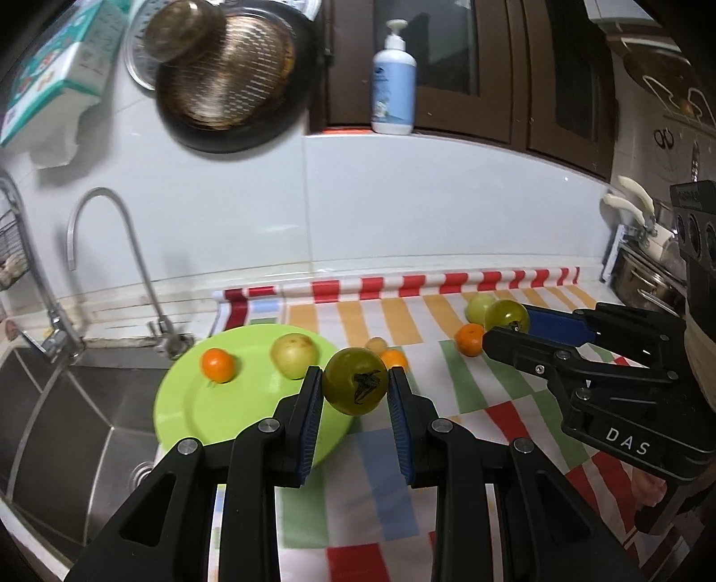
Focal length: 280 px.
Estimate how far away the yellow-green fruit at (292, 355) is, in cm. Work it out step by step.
Real span ≈ 4.8 cm
Edge pixels: (277, 369), (312, 339)
Span in the image = √((312 - 277)² + (369 - 339)²) = 46 px
Depth = focal length · real span / span in the image = 280 · 4.8 / 46 = 29.2 cm
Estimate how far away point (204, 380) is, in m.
0.276
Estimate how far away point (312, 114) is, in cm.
33.9
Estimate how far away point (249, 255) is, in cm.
38.6
